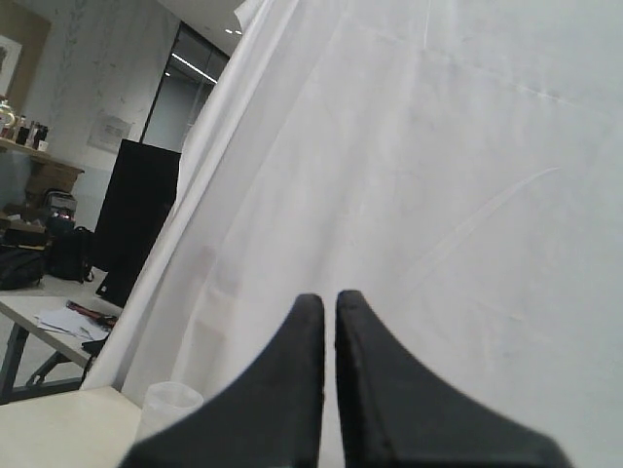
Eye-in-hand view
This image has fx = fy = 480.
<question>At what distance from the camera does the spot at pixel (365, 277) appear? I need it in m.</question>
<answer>0.865</answer>
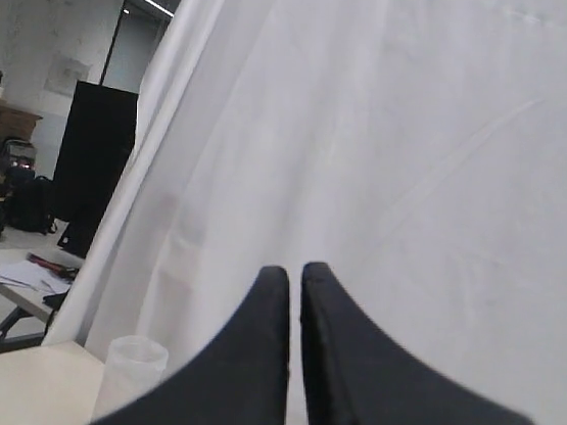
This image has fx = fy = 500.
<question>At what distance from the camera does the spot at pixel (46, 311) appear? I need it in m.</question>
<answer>1.218</answer>
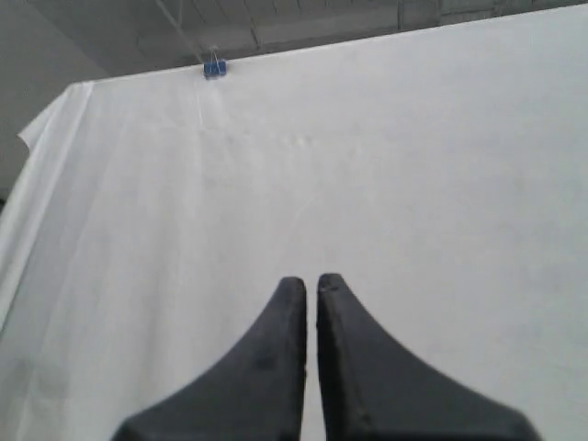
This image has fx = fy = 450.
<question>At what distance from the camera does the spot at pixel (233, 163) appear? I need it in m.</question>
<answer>1.001</answer>
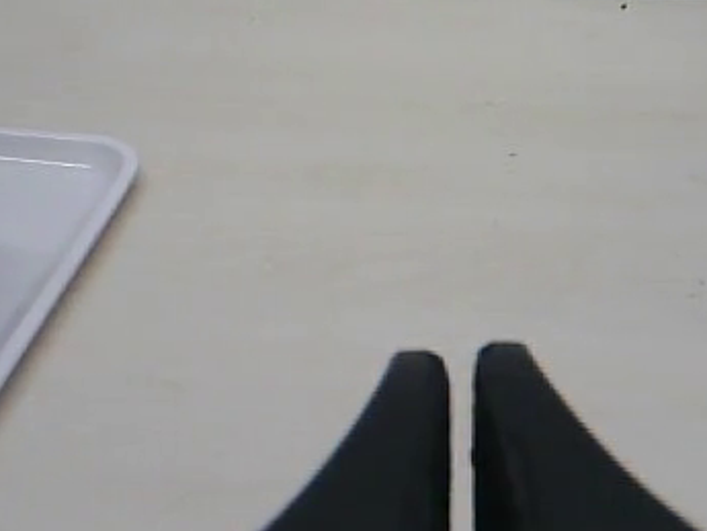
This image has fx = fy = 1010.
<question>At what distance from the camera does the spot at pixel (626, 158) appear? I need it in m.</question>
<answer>0.506</answer>
